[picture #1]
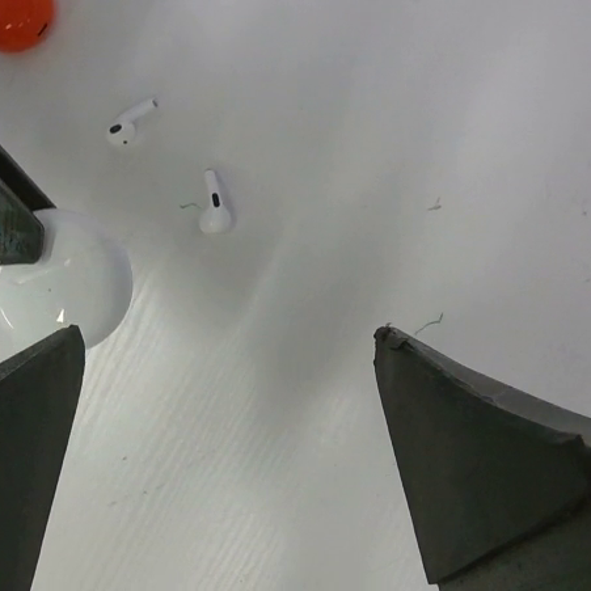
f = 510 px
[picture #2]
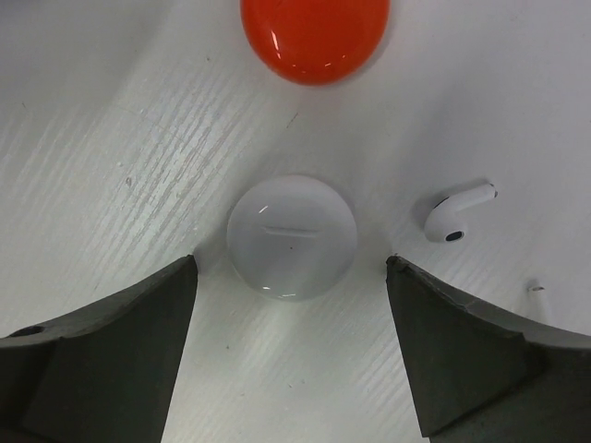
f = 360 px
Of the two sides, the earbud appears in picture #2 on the right.
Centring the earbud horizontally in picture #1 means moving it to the right.
